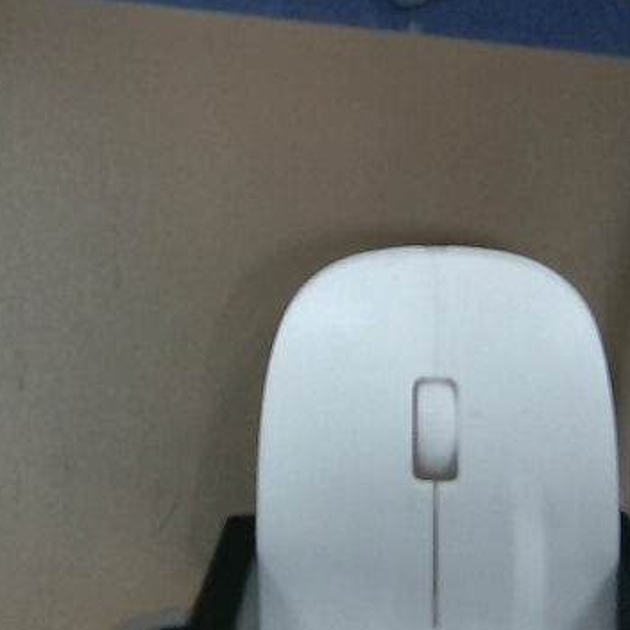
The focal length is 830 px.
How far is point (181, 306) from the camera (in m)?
0.15
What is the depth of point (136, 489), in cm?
15.9
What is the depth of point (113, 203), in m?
0.15
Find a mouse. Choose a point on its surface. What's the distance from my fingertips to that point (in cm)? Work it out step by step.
Where the fingertips would meet: at (424, 555), depth ≈ 16.0 cm
Mouse: at (437, 469), depth ≈ 13.0 cm
Forward = object depth - fingertip depth = 13.0 - 16.0 = -3.0 cm
Right of the fingertips ≈ 0.0 cm
Down from the fingertips ≈ -2.4 cm
Straight-line distance = sqrt(forward^2 + right^2 + down^2) = sqrt((-3.0)^2 + 0.0^2 + (-2.4)^2) = 3.8 cm
